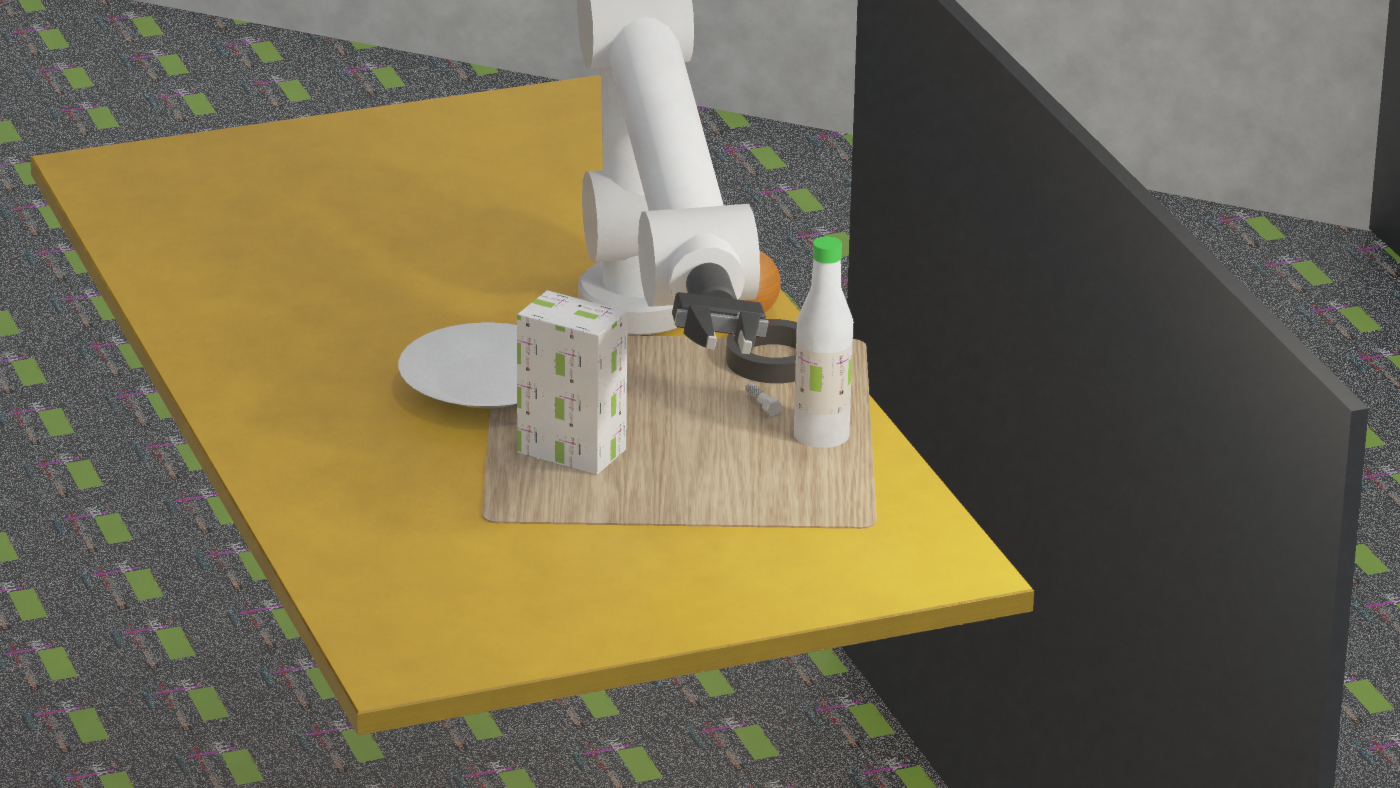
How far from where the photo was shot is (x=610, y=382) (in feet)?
17.419

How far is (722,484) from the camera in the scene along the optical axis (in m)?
5.323

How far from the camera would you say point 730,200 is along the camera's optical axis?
7933 mm

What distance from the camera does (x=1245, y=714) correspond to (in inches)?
218.26

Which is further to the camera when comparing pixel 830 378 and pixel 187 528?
pixel 187 528

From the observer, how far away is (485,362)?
218.30 inches

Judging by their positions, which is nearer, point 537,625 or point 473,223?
point 537,625

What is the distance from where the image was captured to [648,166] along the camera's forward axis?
5.383 meters

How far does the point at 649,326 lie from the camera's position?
18.397ft

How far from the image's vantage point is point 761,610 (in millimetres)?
5101

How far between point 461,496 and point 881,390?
1263 millimetres

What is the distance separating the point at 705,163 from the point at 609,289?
0.305m

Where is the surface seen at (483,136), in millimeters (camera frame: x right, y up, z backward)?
(-261, 310, -6064)

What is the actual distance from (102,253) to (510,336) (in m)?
0.527

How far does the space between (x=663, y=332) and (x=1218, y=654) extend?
2.342 ft

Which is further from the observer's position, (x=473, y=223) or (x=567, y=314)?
(x=473, y=223)

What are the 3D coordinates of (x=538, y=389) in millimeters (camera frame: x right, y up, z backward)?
(-171, 5, -5324)
